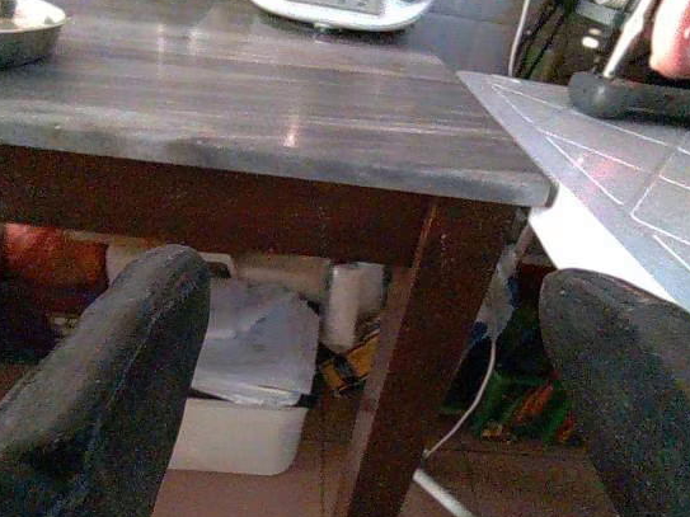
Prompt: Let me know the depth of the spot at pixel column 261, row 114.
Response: 13.6 inches

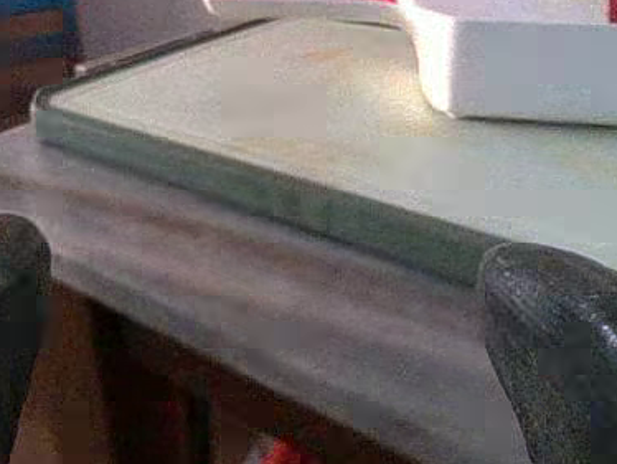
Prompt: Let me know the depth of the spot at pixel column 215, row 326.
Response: 8.8 inches

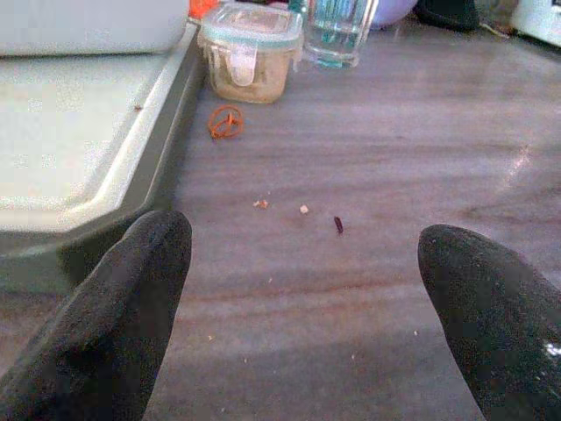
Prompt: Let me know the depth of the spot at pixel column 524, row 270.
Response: 2.8 inches

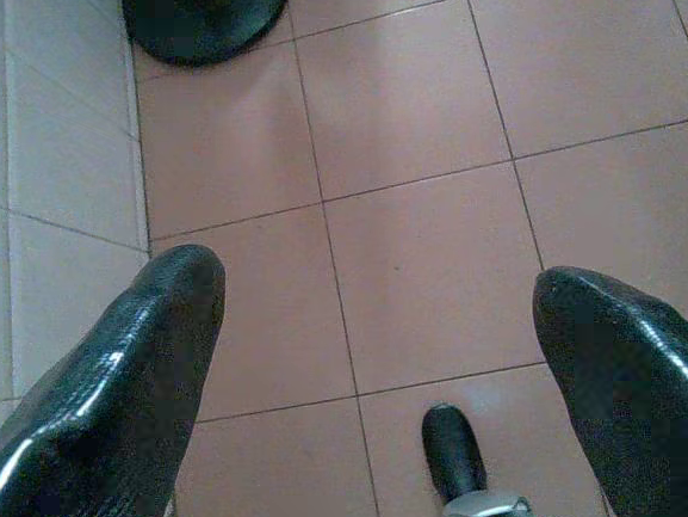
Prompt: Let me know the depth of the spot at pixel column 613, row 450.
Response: 3.0 inches

